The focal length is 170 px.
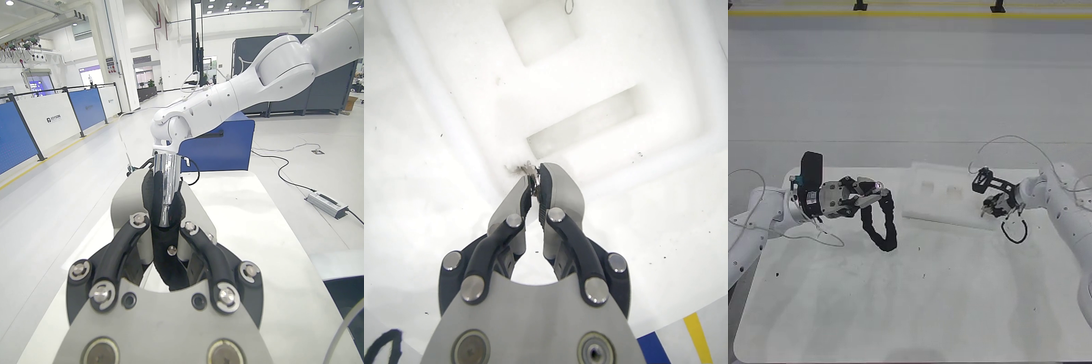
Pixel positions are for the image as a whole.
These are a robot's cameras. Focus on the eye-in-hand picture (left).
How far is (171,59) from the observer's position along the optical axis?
7.123 m

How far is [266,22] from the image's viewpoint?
5689mm

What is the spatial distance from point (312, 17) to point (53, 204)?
356.69 inches

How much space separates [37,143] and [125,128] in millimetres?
2140

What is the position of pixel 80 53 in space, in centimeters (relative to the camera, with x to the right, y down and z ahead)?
(-379.2, -485.5, 565.7)

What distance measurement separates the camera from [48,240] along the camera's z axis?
1.237m

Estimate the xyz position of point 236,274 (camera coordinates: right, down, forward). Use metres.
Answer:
(0.024, 0.041, 0.073)

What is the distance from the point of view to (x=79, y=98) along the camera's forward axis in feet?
12.957

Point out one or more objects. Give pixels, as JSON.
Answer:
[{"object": "cable lock", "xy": [166, 172]}]

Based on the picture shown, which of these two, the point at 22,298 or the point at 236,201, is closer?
the point at 236,201

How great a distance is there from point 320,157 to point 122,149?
3.003 m

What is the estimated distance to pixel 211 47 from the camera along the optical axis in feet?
20.493

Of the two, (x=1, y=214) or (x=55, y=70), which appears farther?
(x=55, y=70)

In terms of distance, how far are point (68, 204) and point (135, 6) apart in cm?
804.4

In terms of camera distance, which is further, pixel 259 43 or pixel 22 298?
pixel 259 43

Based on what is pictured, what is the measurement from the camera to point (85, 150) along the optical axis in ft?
10.263

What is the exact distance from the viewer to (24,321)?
0.740 metres

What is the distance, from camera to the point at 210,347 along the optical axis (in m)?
0.048
